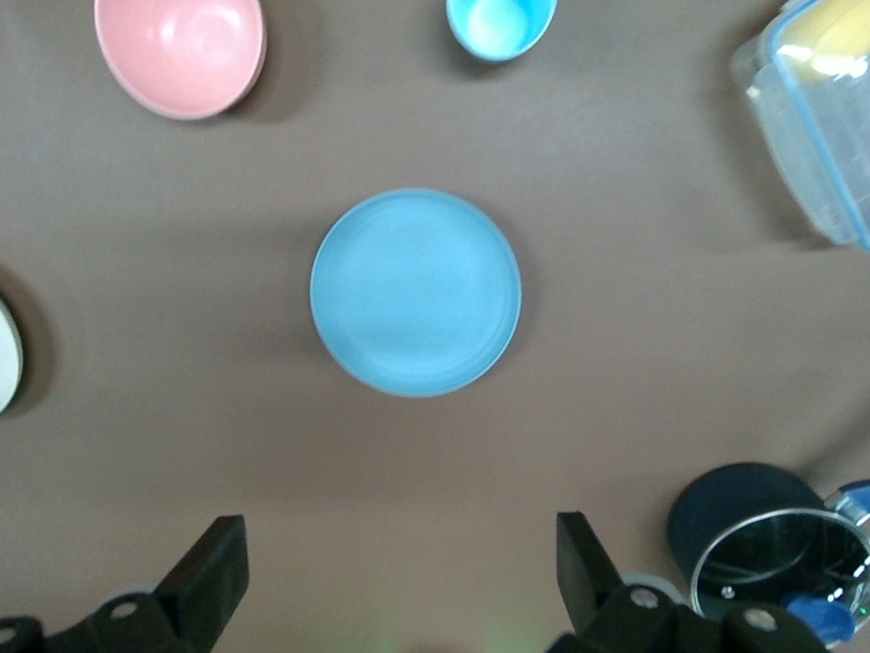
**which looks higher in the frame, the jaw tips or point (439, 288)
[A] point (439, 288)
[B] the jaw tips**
A

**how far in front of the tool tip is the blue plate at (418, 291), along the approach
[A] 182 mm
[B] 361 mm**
B

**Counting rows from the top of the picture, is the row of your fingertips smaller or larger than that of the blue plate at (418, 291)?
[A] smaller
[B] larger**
B

